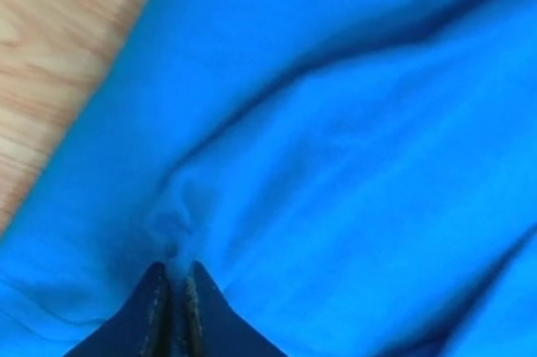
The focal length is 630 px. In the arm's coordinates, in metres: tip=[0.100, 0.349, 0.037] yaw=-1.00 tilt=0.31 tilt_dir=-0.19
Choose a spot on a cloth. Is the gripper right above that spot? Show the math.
Cloth: at (402, 94)
Where the gripper would land: (164, 239)
Offset right in the image ≈ 0.055 m
Offset up in the image ≈ 0.038 m
Image right, in the arm's axes = (cos(yaw), sin(yaw)) = (cos(-1.00), sin(-1.00)) = (0.540, -0.841)
Image up, in the arm's axes = (-sin(yaw), cos(yaw)) = (0.841, 0.540)
Move = offset right * image right + offset up * image up = 0.055 * (0.540, -0.841) + 0.038 * (0.841, 0.540) = (0.062, -0.026) m
Goal = tip + move = (0.100, 0.349) + (0.062, -0.026) = (0.162, 0.323) m
Distance to move = sqrt(0.062^2 + (-0.026)^2) = 0.067 m
Lined up (within 0.02 m)? 0.067 >= 0.02, so no
